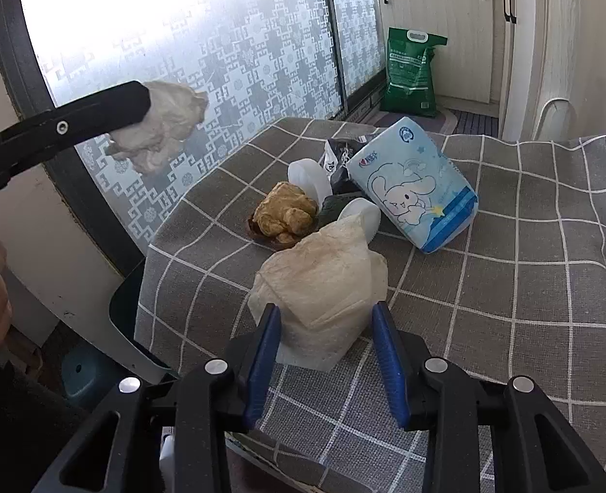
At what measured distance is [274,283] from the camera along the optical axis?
12.8 cm

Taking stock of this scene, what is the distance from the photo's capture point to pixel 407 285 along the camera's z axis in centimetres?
15.1

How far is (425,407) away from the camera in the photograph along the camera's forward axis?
65 millimetres

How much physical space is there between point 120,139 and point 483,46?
1424mm

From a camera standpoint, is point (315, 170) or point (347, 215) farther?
point (315, 170)

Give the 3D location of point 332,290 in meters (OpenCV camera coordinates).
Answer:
(0.012, 0.018, 0.123)

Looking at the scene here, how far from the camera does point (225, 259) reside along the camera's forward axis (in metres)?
0.175

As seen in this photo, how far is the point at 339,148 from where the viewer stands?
0.207m

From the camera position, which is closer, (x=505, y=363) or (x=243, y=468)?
(x=505, y=363)

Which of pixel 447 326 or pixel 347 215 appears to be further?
pixel 347 215

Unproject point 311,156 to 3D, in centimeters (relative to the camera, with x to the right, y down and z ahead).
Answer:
(0.7, -7.7, 24.9)

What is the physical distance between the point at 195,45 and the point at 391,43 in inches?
39.94

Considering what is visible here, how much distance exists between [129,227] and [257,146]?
38.1 cm

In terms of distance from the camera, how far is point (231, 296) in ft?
0.496

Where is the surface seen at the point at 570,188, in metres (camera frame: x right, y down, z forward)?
(0.197, -0.041, 0.152)

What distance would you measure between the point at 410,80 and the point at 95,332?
1.410 m

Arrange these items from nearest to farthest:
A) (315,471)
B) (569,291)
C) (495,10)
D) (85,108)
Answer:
(85,108), (569,291), (315,471), (495,10)

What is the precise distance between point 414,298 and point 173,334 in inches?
5.42

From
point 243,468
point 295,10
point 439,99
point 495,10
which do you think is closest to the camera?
point 243,468

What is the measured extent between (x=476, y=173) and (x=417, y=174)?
6.1cm

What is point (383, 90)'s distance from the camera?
4.302ft

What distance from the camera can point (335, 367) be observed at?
11.8cm

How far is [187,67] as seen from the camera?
0.482 m
